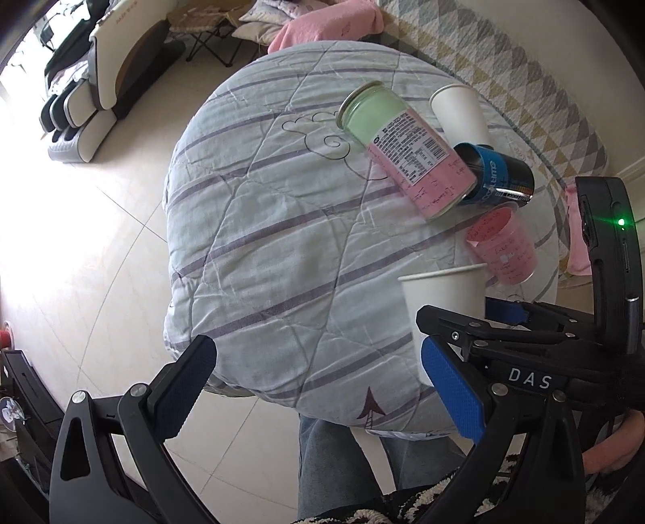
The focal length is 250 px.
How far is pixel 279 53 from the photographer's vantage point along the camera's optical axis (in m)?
0.257

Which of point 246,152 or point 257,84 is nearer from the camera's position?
point 246,152

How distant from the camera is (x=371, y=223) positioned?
0.215 meters

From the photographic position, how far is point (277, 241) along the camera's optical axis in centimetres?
19.8

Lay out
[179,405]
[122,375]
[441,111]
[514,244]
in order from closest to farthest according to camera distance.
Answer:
[179,405], [514,244], [441,111], [122,375]

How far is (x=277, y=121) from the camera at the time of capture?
0.226 metres

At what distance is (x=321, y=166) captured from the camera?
0.219 meters

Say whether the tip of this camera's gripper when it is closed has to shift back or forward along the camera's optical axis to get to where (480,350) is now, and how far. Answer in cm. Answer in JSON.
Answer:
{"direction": "back", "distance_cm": 4.4}

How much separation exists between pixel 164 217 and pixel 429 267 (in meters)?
1.028

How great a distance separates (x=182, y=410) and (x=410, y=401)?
7.41 inches

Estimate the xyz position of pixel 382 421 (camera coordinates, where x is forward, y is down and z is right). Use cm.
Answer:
(18.2, 13.7, 5.8)

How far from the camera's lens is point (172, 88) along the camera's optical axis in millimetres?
1036

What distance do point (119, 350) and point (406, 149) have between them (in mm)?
1152

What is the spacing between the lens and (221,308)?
0.182m

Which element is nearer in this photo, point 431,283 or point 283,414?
point 431,283

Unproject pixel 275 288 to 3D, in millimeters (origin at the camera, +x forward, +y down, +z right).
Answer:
(190, 18, -32)

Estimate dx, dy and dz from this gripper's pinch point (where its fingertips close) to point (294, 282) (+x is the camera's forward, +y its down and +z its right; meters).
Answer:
(0.062, -0.022, -0.017)

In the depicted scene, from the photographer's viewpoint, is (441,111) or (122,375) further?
(122,375)

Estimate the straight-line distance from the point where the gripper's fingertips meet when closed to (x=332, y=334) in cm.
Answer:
6.3

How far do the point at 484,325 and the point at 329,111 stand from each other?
25.3 cm

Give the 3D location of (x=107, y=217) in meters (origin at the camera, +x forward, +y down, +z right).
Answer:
(0.848, -0.228, -0.990)

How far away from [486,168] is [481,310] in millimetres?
137

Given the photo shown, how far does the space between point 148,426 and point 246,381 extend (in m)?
0.138

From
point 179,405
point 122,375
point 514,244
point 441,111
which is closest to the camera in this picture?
point 179,405

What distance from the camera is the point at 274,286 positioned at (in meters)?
0.190

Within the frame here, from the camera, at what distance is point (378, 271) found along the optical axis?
0.674 ft

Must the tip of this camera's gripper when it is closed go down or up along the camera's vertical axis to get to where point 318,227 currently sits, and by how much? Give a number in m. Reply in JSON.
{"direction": "up", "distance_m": 0.066}
